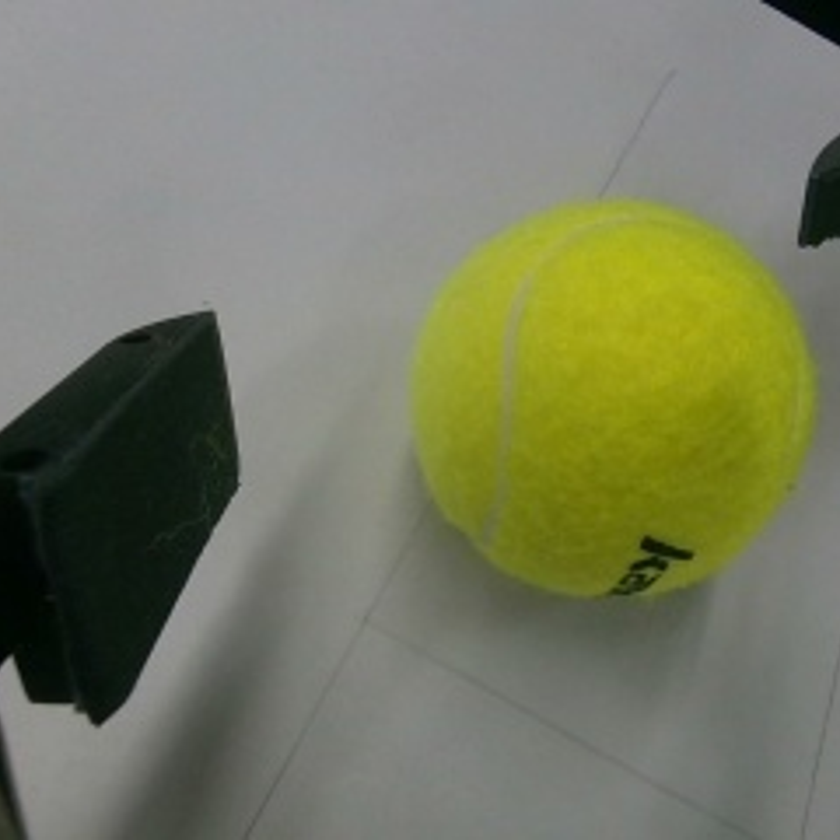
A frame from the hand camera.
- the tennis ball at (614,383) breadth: 6 centimeters
